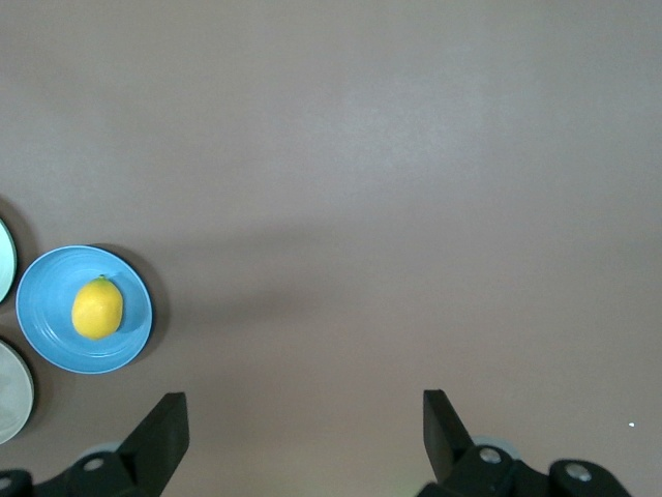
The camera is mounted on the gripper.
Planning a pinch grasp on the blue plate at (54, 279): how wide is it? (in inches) 7.4 in
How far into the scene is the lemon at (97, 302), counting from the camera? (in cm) 54.8 cm
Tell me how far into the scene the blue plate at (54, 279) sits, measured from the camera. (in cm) 58.6 cm
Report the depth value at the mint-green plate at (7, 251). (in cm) 57.0 cm
